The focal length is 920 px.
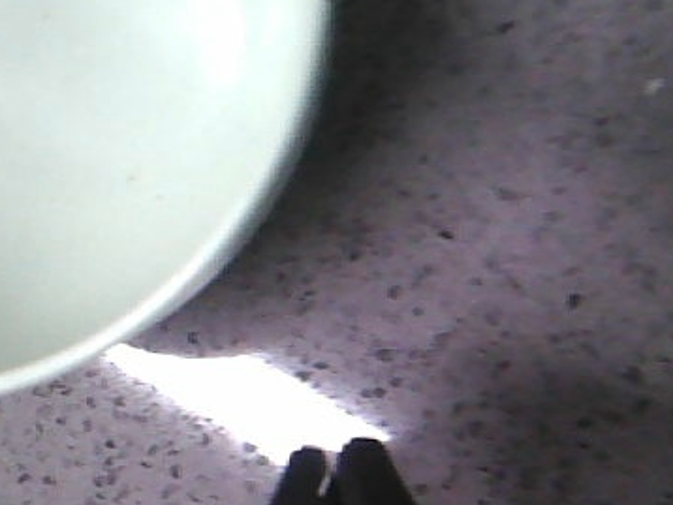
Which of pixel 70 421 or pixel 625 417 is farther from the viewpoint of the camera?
pixel 70 421

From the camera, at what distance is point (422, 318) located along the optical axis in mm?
177

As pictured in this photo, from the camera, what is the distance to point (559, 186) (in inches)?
6.82

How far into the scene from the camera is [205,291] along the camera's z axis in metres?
0.187

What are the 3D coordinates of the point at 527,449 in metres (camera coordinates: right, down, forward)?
(0.035, 0.036, 0.171)

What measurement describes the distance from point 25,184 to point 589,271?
4.29 inches

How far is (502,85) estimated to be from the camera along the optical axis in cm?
17.7

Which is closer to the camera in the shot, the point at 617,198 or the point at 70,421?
the point at 617,198

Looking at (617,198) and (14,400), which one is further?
(14,400)

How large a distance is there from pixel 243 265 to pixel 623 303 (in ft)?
0.239

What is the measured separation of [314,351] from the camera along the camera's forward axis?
18.1cm

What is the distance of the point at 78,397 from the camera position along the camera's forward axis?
0.192 meters

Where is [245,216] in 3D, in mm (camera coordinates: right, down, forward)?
(-13, -5, 130)

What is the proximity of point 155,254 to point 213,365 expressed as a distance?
0.109ft

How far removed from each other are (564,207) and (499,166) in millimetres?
15

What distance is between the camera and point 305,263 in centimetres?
18.3

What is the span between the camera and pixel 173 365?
7.38 inches

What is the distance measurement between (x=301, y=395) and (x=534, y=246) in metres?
0.053

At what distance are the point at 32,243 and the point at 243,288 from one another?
41mm

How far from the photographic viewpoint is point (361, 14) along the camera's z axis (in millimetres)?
184

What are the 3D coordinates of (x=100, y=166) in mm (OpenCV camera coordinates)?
(-46, -17, 181)
